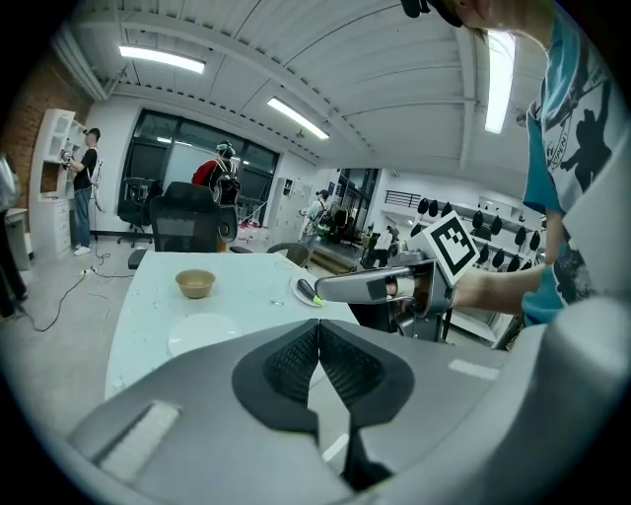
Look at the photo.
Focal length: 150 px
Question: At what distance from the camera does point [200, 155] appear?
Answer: ~241.4 cm

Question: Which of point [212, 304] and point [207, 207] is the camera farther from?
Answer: point [207, 207]

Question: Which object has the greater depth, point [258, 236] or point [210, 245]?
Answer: point [258, 236]

